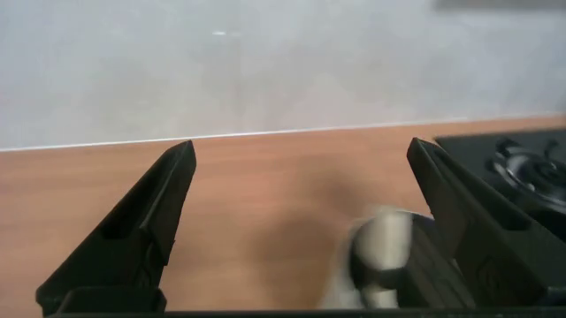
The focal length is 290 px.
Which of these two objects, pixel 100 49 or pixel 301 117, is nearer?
pixel 100 49

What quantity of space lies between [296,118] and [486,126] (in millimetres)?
614

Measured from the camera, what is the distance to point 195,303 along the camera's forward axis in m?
0.401

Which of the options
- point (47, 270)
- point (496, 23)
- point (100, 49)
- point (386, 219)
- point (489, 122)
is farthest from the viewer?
point (489, 122)

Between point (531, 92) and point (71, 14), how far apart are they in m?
1.216

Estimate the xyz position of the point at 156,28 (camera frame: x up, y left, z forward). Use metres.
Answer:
(0.251, 0.237, 0.538)

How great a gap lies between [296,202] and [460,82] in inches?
23.93

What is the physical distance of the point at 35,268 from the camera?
41.6cm

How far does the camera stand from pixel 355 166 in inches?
26.34

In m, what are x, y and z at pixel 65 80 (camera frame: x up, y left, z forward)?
(0.161, 0.431, 0.566)

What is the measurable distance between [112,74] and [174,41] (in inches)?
5.76

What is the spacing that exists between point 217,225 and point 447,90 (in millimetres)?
729

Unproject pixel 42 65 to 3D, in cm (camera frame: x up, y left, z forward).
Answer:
(18.2, 45.4, 53.9)

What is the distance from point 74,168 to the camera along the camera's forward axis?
0.577 m

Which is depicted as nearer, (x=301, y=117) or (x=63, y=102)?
(x=63, y=102)

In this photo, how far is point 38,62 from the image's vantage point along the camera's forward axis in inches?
20.98

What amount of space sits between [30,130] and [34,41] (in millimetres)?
214

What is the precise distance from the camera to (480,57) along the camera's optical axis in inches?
29.85

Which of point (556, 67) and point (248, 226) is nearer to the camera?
point (248, 226)

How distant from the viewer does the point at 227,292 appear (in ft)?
1.369

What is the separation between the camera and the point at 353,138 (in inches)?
29.70

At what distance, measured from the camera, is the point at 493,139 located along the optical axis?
69.1 cm

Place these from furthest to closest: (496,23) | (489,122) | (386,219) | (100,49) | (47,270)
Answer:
(489,122) → (496,23) → (100,49) → (47,270) → (386,219)
